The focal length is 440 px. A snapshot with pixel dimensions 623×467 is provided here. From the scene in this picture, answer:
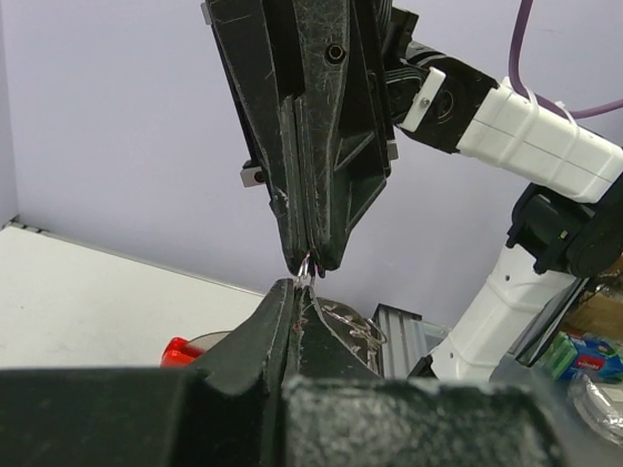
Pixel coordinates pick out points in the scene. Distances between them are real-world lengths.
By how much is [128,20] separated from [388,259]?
1.937 feet

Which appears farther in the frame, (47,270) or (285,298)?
(47,270)

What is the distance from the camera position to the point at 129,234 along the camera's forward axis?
0.85m

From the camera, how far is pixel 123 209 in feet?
2.71

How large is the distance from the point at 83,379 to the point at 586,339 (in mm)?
994

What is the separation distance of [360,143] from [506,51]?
0.57 meters

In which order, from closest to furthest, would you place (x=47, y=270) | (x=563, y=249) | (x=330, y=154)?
(x=330, y=154) → (x=563, y=249) → (x=47, y=270)

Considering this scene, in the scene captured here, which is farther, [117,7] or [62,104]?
[62,104]

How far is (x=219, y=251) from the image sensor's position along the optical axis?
2.788ft

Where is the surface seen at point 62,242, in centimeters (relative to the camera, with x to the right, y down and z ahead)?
(-46.4, 1.6, 80.5)

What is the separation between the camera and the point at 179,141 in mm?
754

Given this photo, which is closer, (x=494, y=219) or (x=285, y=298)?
(x=285, y=298)

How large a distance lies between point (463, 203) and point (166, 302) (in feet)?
1.77

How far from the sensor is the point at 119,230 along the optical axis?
84.7 cm

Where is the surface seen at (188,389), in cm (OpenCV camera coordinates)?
(-1.0, 1.3, 3.7)

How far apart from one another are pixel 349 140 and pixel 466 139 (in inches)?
7.50

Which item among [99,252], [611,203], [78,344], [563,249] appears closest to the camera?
[611,203]

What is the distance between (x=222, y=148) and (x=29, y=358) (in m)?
0.43

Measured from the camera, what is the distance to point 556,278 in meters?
0.43

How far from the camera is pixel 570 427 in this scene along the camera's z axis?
727mm

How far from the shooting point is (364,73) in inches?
6.74

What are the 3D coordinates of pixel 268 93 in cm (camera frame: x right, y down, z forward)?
(-1.6, -5.0, 15.7)

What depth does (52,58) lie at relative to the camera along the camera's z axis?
27.75 inches
